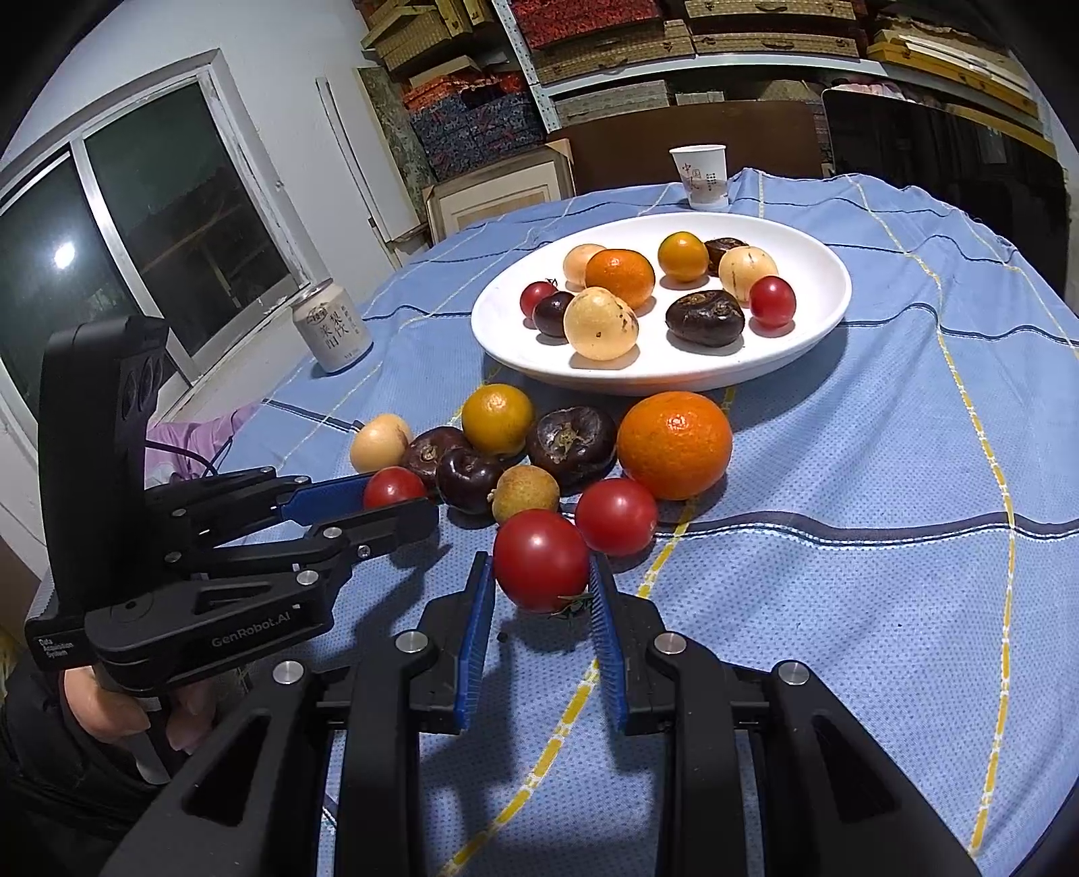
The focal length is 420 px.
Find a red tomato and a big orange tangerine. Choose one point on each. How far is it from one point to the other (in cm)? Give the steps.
Red tomato: pixel (541, 555), depth ~ 11.3 cm
Big orange tangerine: pixel (676, 436), depth ~ 14.2 cm
Difference across the image ~ 5.9 cm
Depth difference = 14.2 - 11.3 = 2.9 cm
Straight-line distance = sqrt(difference across the image**2 + depth difference**2) = sqrt(5.9**2 + 2.9**2) = 6.6 cm
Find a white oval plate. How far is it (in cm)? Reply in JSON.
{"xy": [826, 287], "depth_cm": 19.7}
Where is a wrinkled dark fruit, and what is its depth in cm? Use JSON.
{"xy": [709, 318], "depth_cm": 19.9}
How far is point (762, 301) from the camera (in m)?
0.198
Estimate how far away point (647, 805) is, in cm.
8.6
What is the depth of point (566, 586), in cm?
11.2
